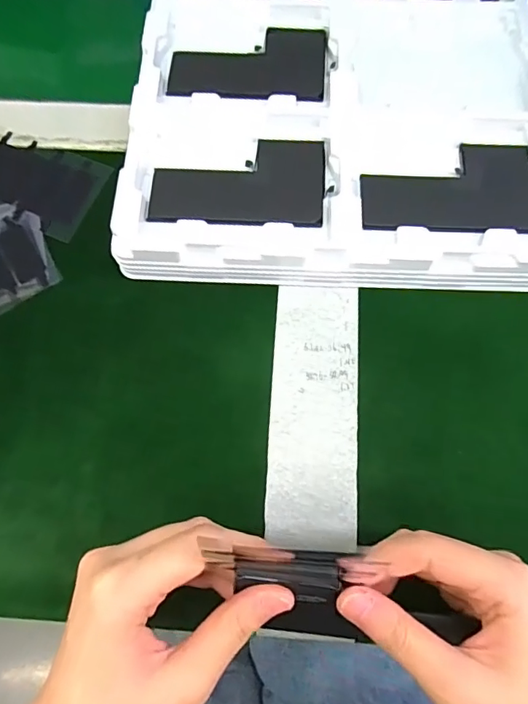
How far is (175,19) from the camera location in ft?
1.158

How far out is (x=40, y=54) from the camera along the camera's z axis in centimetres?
56.0

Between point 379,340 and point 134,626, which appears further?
point 379,340

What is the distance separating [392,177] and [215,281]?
5.11 inches

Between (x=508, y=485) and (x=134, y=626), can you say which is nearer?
(x=134, y=626)

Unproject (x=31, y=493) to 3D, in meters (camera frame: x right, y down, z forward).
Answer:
(-0.128, 0.079, 0.271)

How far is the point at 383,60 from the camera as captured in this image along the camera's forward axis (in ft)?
1.106

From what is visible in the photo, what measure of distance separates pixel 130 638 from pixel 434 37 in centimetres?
40.4

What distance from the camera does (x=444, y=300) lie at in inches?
12.01

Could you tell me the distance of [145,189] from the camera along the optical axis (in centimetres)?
30.2

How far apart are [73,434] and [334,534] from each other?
0.513 feet

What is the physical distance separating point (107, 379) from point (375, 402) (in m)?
0.159

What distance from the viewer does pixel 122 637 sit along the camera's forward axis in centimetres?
17.6

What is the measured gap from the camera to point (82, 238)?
1.063ft

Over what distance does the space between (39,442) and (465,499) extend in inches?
9.52

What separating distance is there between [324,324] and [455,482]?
0.117 metres

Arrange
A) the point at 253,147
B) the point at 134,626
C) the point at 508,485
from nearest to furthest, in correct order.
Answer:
the point at 134,626
the point at 508,485
the point at 253,147

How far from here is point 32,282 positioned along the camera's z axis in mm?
311

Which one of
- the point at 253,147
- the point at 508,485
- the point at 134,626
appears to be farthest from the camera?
the point at 253,147

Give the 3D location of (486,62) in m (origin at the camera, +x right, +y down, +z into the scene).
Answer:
(0.152, -0.199, 0.336)

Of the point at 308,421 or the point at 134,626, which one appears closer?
the point at 134,626

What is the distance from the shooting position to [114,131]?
35.0cm

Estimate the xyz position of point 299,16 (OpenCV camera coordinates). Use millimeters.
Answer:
(26, -242, 355)
